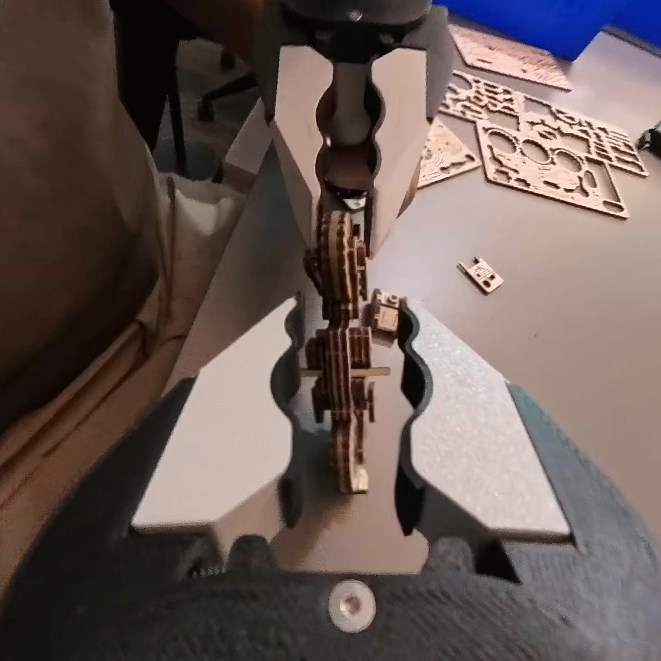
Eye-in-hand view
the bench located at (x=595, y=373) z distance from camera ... 10.9 in
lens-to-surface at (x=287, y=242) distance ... 10.7 in
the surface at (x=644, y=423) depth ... 10.4 in
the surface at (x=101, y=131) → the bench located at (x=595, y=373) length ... 14.0 in
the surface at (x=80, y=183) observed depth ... 8.6 in
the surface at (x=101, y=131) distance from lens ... 9.0 in
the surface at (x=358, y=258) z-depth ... 6.0 in
